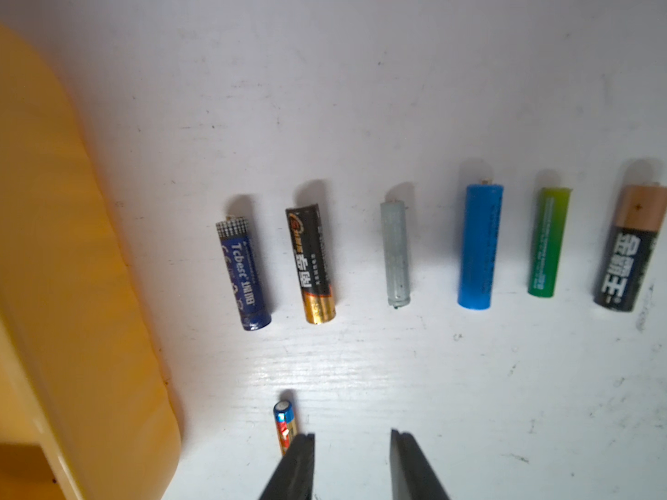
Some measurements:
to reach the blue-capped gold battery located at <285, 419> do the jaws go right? No.
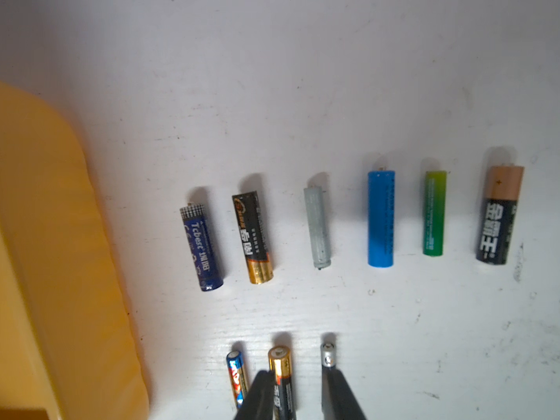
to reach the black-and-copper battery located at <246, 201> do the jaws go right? No.
